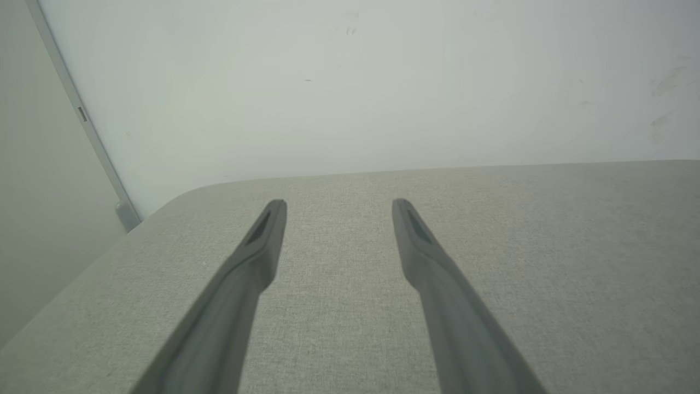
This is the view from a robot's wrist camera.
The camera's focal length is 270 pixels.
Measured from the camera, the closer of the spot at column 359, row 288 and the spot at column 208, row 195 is the spot at column 359, row 288.
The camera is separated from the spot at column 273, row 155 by 727 mm.
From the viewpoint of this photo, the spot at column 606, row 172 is 426 mm away.
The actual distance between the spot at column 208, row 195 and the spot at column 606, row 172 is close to 701 mm.
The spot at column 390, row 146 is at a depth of 691 mm.
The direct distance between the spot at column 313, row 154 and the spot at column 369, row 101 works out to 200 mm.
